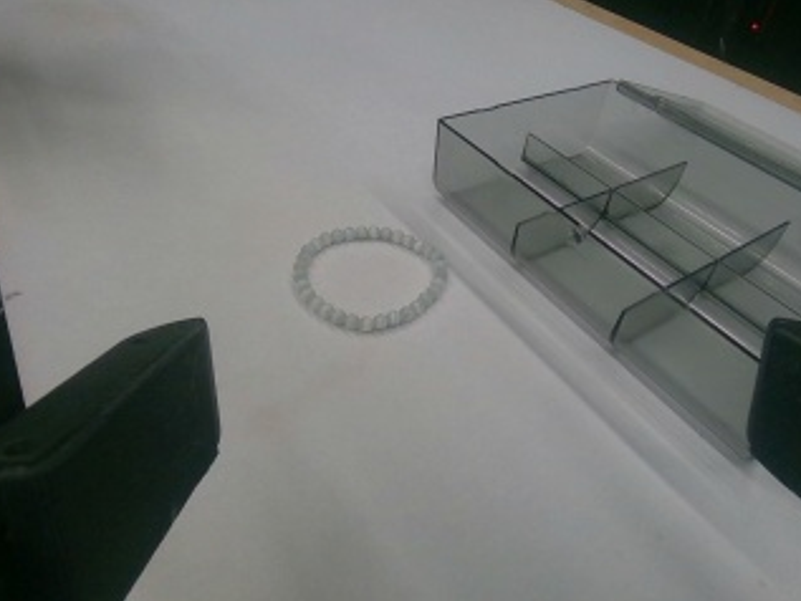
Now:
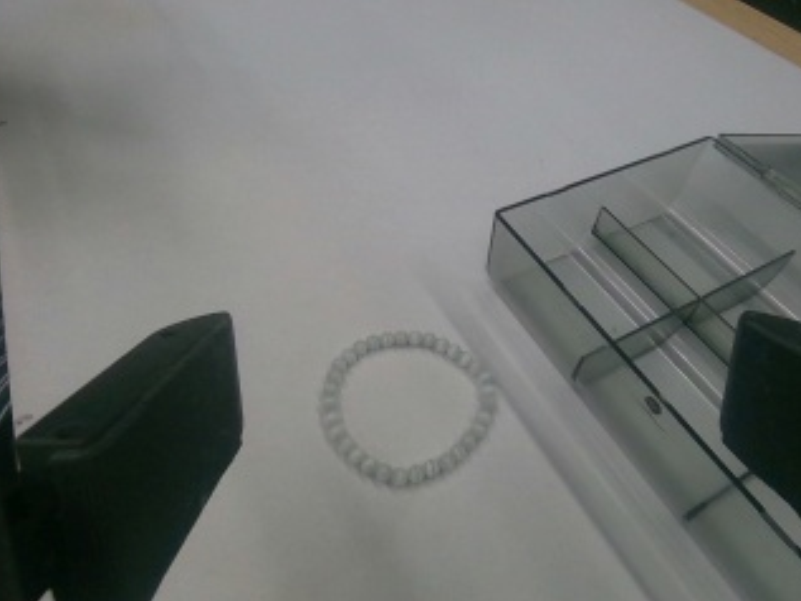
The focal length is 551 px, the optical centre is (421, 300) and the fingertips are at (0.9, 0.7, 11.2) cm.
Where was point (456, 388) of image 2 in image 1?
[412, 267]
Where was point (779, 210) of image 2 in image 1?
[671, 133]
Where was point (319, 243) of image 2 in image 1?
[284, 171]
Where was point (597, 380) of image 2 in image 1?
[534, 259]
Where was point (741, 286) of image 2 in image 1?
[648, 194]
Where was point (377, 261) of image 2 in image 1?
[337, 182]
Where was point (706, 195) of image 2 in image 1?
[614, 141]
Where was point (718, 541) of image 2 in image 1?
[646, 363]
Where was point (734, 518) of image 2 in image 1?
[656, 346]
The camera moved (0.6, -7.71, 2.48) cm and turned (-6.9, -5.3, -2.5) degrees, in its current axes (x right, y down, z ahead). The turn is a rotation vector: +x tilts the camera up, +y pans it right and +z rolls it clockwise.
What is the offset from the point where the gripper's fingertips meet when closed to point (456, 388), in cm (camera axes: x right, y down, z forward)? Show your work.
In image 1: (412, 267)
Lens distortion: small
With the camera's turn undone = (412, 267) rotated by (6.9, 5.3, 2.5) degrees = (466, 200)
Shift in y = 200 − 388 = -188 px
Pixels from centre = 200 − 300 = -100 px
Depth = (focal length × move down − pixels from centre × move ahead) ÷ shift = (551 × (-7.71) − (-100) × 2.48) ÷ (-188) = (-4248.21 − (-248)) ÷ (-188) = -4000.21 ÷ (-188) = 21.3 cm
Right of the camera = (x − centre x) × depth ÷ focal length = (456 − 421) × 21.3 ÷ 551 = 1.4 cm
Down from the camera = (y − centre y) × depth ÷ focal length = (388 − 300) × 21.3 ÷ 551 = 3.4 cm
Offset = (right, down, depth) − fingertips = (1.4, 3.4, 21.3) − (0.9, 0.7, 11.2) = (0.5, 2.7, 10.1) cm
Would closing now pinch that exact spot? no
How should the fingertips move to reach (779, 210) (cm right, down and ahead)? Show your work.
In image 1: (671, 133)
Lens distortion: small
With the camera's turn undone = (671, 133) rotated by (6.9, 5.3, 2.5) degrees = (758, 60)
Shift in y = 60 − 210 = -150 px
Pixels from centre = 60 − 300 = -240 px
Depth = (focal length × move down − pixels from centre × move ahead) ÷ shift = (551 × (-7.71) − (-240) × 2.48) ÷ (-150) = (-4248.21 − (-595.2)) ÷ (-150) = -3653.01 ÷ (-150) = 24.4 cm
Right of the camera = (x − centre x) × depth ÷ focal length = (779 − 421) × 24.4 ÷ 551 = 15.9 cm
Down from the camera = (y − centre y) × depth ÷ focal length = (210 − 300) × 24.4 ÷ 551 = -4.0 cm
Offset = (right, down, depth) − fingertips = (15.9, -4.0, 24.4) − (0.9, 0.7, 11.2) = (15.0, -4.7, 13.2) cm
Would closing now pinch that exact spot? no
